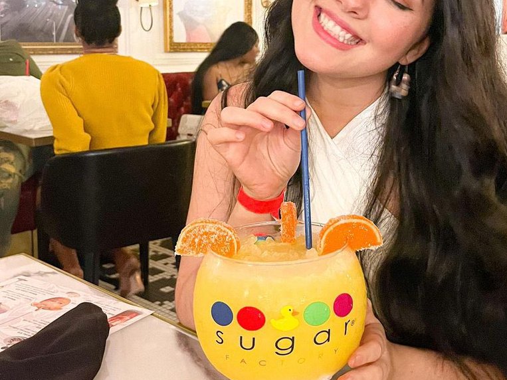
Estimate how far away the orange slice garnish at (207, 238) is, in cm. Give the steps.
Endpoints: (176, 244), (240, 245)
Real size ≈ 6.5 cm
Size in pixels = sqrt((240 - 176)^2 + (245 - 244)^2) = 64 px
Focal length ≈ 640 px
Distance from the camera = focal length * real size / size in pixels = 640 * 6.5 / 64 = 65.0 cm
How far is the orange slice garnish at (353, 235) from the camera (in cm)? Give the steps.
Endpoints: (317, 240), (380, 233)
Real size ≈ 6.5 cm
Size in pixels = sqrt((380 - 317)^2 + (240 - 233)^2) = 63 px
Distance from the camera = focal length * real size / size in pixels = 640 * 6.5 / 63 = 66.0 cm
